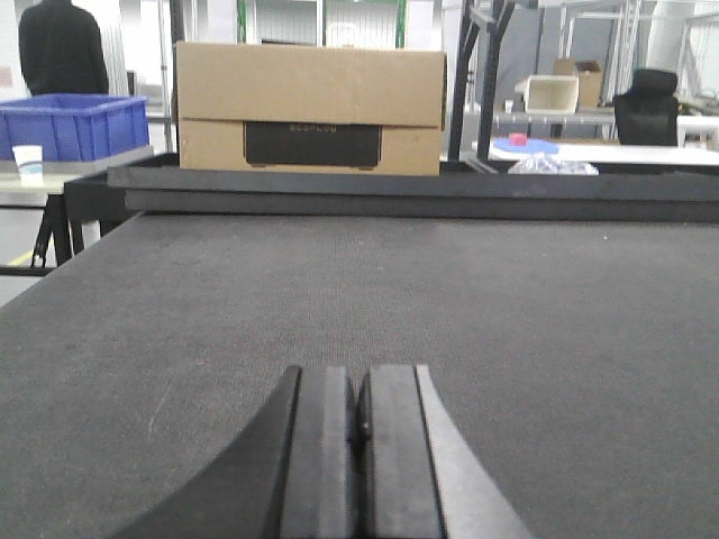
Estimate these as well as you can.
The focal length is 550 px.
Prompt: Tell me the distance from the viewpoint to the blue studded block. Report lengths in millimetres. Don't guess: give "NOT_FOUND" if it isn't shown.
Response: NOT_FOUND

Prompt: Find a cardboard box and give the pixel. Don't guess: give "NOT_FOUND" if it isn't shown.
Response: column 309, row 107

Prompt: How far does the blue bin lie from the point of view of this shot, in millimetres? Don't guess: give "NOT_FOUND" if it isn't shown.
Response: 1472 mm

Prompt: Depth reading at the spot at pixel column 415, row 198, in millimetres?
Response: 974 mm

